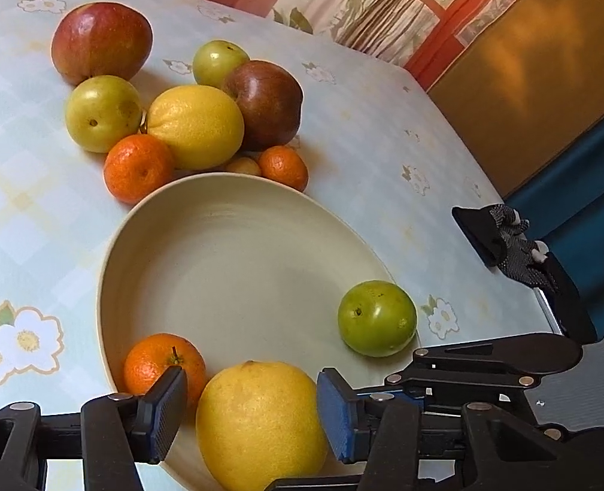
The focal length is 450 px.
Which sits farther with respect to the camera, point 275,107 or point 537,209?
point 537,209

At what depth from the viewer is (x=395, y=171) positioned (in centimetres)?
45.4

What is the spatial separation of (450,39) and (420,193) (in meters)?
0.477

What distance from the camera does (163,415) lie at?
108 mm

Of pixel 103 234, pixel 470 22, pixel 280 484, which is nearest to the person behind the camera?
pixel 280 484

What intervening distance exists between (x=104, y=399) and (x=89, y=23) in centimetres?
24.3

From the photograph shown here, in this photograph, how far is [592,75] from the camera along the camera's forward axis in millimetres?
726

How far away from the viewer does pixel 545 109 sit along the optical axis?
0.808m

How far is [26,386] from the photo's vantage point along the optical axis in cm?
15.6

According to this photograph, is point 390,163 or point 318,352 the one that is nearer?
point 318,352

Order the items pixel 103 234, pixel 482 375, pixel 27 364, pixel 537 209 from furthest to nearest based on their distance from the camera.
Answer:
1. pixel 537 209
2. pixel 103 234
3. pixel 482 375
4. pixel 27 364

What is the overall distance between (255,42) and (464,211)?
0.966 feet

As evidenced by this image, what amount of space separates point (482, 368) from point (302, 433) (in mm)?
103

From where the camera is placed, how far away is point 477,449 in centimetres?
7.6

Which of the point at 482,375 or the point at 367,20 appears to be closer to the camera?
the point at 482,375

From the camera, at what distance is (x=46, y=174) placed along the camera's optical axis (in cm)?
21.9

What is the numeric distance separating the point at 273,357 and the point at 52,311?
11.8 centimetres

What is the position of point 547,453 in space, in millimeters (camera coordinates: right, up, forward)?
(49, -39, 70)

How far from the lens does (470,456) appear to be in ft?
0.253

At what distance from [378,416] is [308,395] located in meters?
0.054

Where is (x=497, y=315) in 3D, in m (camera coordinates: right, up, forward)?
(0.200, -0.068, 0.421)

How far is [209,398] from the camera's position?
15.5cm

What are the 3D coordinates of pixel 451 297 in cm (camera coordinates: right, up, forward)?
(13.4, -4.5, 38.5)
